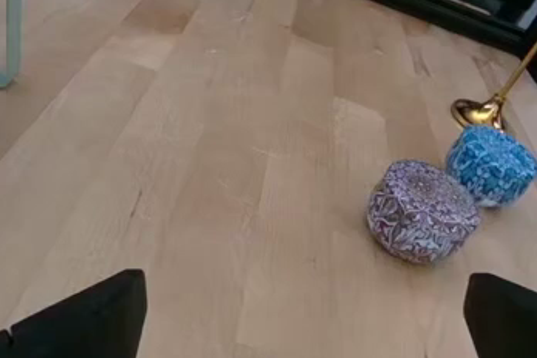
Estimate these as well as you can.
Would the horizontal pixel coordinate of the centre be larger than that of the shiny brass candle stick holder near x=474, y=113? no
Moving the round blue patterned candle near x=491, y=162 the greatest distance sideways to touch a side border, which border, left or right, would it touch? left
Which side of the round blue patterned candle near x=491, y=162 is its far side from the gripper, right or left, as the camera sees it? right
